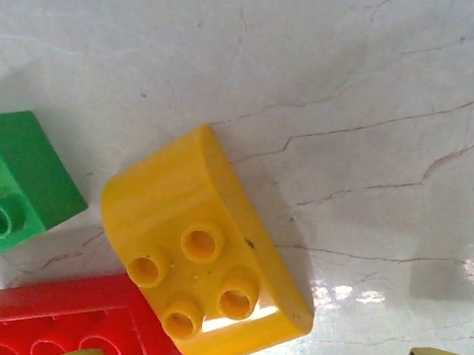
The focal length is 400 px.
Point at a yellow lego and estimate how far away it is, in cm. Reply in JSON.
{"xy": [186, 232], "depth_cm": 8.9}
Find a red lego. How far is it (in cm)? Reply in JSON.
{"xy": [9, 329], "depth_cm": 11.5}
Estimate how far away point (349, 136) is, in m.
0.097
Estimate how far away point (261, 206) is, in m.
0.107
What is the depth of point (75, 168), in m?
0.114
